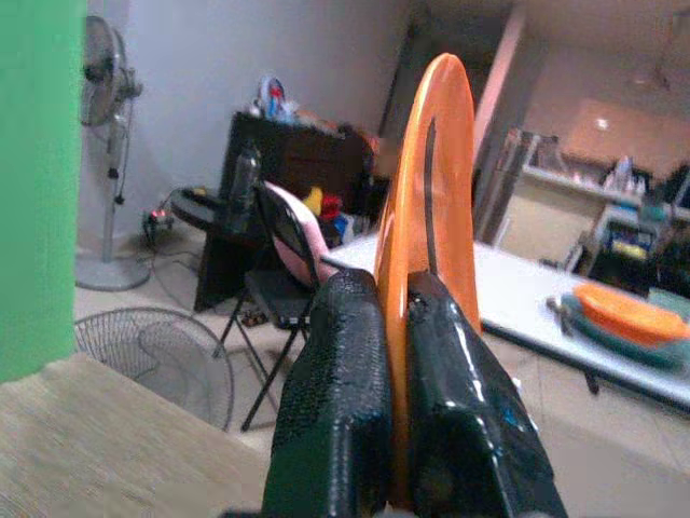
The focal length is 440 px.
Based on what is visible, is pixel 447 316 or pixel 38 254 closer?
pixel 447 316

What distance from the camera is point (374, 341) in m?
0.066

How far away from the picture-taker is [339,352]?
63mm

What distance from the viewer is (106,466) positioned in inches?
11.31

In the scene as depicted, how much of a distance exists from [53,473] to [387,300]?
0.992ft

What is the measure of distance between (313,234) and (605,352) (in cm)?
72.4

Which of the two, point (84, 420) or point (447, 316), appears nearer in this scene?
point (447, 316)

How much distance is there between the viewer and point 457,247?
20.1 cm

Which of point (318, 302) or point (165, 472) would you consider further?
point (165, 472)

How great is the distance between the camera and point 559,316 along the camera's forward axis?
31.16 inches

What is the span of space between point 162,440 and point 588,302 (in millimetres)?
675

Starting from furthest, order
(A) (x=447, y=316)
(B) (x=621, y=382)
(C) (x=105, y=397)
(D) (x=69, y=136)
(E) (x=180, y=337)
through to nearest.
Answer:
(E) (x=180, y=337), (B) (x=621, y=382), (C) (x=105, y=397), (D) (x=69, y=136), (A) (x=447, y=316)

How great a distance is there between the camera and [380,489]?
0.063 m

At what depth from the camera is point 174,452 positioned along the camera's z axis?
31.0 centimetres

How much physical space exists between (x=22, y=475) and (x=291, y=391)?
30.0 cm

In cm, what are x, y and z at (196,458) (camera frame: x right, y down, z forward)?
(-10.7, 14.1, 31.0)

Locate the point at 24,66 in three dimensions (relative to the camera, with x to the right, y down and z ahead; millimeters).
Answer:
(-186, -111, 252)

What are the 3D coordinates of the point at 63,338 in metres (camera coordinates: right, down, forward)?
(-0.220, 0.061, 0.338)

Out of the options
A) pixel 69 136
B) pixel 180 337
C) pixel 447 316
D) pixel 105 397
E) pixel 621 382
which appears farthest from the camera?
pixel 180 337

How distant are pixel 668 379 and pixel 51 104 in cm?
82.2

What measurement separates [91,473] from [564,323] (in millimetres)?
727

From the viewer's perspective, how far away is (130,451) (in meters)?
0.303

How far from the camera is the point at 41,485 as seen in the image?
0.264 metres
